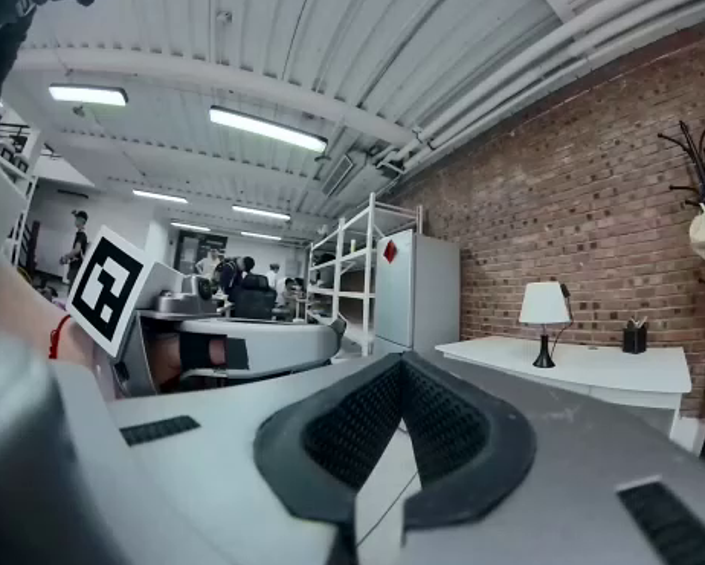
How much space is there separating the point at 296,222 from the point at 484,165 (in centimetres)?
453.8

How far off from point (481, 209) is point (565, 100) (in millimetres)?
1109

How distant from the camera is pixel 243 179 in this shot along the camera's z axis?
4.065 meters

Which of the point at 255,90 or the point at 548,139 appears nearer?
the point at 548,139

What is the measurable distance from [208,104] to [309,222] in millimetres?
3499

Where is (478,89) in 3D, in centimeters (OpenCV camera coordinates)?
(86.3, -138.7, 113.1)

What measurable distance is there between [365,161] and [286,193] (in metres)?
2.395

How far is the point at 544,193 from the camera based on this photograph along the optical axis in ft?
3.724

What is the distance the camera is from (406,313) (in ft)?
5.352

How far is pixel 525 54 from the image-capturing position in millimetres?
725

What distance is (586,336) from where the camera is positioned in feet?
2.999

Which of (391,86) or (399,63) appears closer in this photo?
(399,63)

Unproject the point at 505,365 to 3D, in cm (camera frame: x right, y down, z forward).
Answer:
(66.1, 40.2, 88.1)

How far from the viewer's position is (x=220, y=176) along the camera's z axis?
3.978 meters

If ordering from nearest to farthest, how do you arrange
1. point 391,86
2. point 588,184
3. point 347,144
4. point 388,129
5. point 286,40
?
1. point 588,184
2. point 286,40
3. point 391,86
4. point 388,129
5. point 347,144

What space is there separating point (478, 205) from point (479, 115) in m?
0.781

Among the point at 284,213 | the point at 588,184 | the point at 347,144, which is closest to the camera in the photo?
the point at 588,184

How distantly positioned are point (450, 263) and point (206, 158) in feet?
13.362

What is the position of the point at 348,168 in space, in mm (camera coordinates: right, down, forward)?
(-90, -1473, 2796)

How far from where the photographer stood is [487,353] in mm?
1102

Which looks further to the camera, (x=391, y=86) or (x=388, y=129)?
(x=388, y=129)

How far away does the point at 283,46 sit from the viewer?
1.319 m

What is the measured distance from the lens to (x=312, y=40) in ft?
4.089
